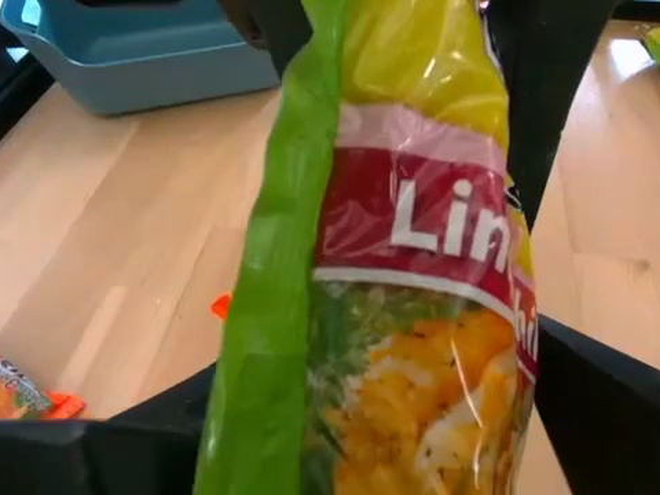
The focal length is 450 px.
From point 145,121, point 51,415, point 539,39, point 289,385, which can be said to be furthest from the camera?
point 145,121

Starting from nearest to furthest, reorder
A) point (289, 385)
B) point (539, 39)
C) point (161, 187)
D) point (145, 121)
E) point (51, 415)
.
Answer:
point (289, 385)
point (539, 39)
point (51, 415)
point (161, 187)
point (145, 121)

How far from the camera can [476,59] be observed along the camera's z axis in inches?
2.42

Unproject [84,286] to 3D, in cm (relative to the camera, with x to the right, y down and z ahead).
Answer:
(-14.7, 2.4, 28.3)

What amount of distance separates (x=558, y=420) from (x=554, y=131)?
0.06m

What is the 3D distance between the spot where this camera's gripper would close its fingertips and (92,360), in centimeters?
21.3

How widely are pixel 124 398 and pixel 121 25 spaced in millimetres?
352

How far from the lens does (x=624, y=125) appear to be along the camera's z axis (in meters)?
0.33

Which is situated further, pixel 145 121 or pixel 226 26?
pixel 226 26

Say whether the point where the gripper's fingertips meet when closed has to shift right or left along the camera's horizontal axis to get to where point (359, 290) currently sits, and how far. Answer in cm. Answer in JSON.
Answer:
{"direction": "left", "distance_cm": 1.7}

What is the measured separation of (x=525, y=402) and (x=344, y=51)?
0.06 m

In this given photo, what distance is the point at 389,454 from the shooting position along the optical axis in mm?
56

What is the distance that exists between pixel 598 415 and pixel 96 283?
11.15 inches

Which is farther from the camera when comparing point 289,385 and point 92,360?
point 92,360

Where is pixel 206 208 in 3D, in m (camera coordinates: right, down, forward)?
(-0.083, -0.027, 0.314)

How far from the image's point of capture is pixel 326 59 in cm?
6.1

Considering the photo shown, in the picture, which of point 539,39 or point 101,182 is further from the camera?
point 101,182

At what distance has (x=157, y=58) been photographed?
0.33 metres

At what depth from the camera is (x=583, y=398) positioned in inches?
2.93

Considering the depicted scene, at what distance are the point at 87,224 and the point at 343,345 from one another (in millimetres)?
305

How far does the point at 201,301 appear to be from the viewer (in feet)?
0.89

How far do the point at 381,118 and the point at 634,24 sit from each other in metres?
0.51

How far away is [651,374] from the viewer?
6.8 centimetres

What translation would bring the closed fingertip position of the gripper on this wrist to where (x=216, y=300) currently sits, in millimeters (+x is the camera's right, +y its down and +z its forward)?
(-87, 11, 162)

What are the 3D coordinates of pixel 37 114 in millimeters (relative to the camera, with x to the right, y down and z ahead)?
(-238, -109, 389)

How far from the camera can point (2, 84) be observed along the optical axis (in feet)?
1.27

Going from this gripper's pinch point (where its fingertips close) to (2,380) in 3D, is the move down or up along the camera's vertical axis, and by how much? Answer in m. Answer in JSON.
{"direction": "down", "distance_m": 0.044}
